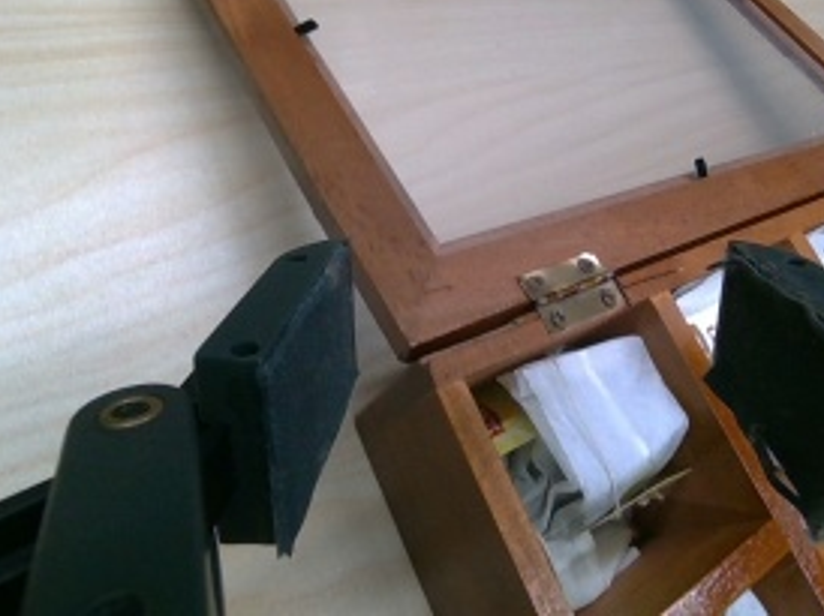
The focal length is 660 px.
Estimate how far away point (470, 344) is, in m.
0.133
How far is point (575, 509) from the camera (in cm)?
13.3
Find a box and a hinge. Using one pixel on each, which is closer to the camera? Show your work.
Box: at (407, 7), depth: about 24.3 cm
Hinge: at (569, 289), depth: about 15.0 cm
Compare the depths: 15.0 < 24.3
Closer: hinge
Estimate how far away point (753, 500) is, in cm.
14.6
